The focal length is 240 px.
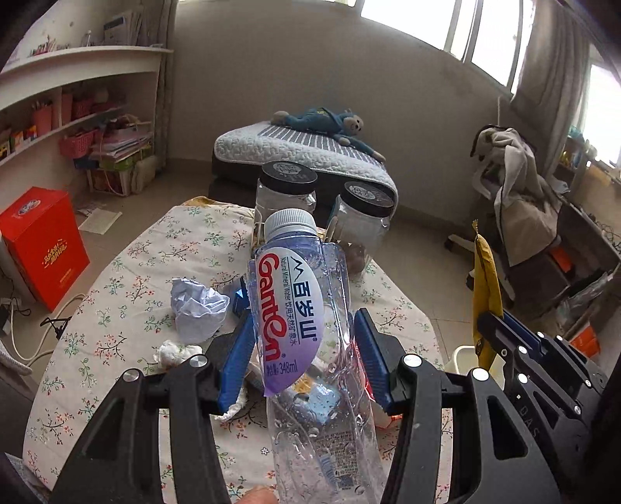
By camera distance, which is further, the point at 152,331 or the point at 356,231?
the point at 356,231

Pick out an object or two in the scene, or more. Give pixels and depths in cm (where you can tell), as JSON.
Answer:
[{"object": "bench", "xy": [128, 294], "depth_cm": 30.0}, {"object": "clear water bottle", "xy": [306, 330]}]

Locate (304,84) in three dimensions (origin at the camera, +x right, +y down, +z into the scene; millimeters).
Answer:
(-6, -833, 939)

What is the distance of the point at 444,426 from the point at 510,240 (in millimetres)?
872

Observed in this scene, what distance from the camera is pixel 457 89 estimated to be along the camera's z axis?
0.849m

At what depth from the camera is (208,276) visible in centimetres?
37.1

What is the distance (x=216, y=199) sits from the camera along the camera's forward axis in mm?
673

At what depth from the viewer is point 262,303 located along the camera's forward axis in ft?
0.330

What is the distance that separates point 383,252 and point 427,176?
0.593 metres

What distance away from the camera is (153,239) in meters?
0.403

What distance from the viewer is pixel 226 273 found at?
384 mm

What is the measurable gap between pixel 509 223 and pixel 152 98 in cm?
175.9

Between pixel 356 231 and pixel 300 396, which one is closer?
pixel 300 396

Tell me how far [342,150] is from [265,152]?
254 millimetres

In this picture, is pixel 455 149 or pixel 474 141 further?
pixel 455 149

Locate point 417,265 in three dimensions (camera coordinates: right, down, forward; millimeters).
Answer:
(517, 40, 1022)

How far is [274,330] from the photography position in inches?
3.73

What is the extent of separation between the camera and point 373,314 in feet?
1.293
